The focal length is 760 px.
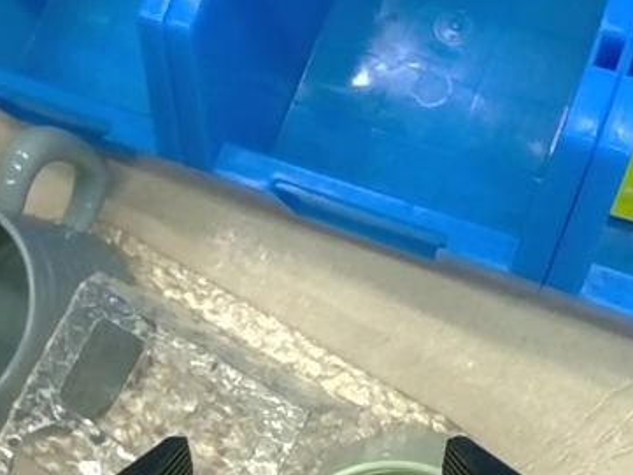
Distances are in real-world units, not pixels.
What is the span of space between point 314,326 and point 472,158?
10.6 centimetres

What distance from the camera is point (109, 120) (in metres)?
0.332

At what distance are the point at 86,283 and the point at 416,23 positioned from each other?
0.198 meters

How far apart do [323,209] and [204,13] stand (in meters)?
0.092

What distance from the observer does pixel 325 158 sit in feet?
1.194

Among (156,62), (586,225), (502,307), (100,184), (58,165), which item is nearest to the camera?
(586,225)

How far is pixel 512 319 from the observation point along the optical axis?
0.332m

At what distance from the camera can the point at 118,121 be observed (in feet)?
1.086

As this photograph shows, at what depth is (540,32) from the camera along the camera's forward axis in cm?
35.5

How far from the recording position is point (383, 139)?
0.360m

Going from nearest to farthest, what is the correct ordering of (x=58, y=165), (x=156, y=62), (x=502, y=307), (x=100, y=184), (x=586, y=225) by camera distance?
(x=586, y=225) → (x=156, y=62) → (x=502, y=307) → (x=100, y=184) → (x=58, y=165)

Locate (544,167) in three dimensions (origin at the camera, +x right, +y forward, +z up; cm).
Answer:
(10.2, 34.1, 3.1)

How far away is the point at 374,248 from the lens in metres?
0.352

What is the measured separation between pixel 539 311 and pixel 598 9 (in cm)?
14.3

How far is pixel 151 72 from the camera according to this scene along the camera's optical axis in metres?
0.292

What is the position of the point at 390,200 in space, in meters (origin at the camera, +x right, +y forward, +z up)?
(0.029, 0.300, 0.014)

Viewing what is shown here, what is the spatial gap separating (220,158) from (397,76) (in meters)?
0.103

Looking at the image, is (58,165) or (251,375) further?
(58,165)

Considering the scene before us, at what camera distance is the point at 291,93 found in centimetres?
37.1

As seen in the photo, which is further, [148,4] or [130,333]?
[130,333]

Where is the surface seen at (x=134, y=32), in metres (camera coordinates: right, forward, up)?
(-0.095, 0.401, 0.107)

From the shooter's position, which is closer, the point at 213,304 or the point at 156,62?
the point at 156,62

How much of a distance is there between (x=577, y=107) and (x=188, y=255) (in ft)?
0.667
